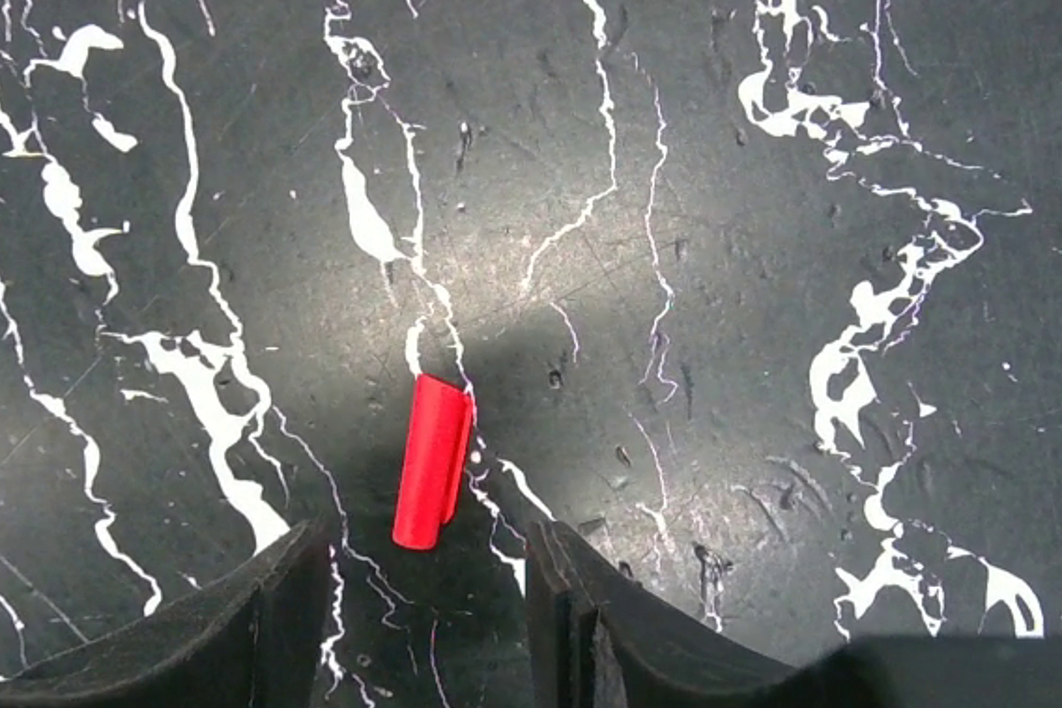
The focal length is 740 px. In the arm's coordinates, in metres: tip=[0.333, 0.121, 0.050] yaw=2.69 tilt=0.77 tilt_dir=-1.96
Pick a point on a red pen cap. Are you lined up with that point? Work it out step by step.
Red pen cap: at (442, 408)
Spot straight below the gripper: (437, 507)
Gap right in the picture ≈ 0.001 m
Gap up in the picture ≈ 0.024 m
Picture right, in the arm's axes = (cos(yaw), sin(yaw)) = (cos(2.69), sin(2.69)) = (-0.900, 0.436)
Picture up, in the arm's axes = (-sin(yaw), cos(yaw)) = (-0.436, -0.900)
Move = gap right · picture right + gap up · picture up = 0.001 · (-0.900, 0.436) + 0.024 · (-0.436, -0.900) = (-0.011, -0.021) m
Target = tip + move = (0.333, 0.121) + (-0.011, -0.021) = (0.322, 0.100) m
Length of the move = √((-0.011)² + (-0.021)²) = 0.024 m
Lined up (within 0.02 m)? 0.024 ≥ 0.02, so no
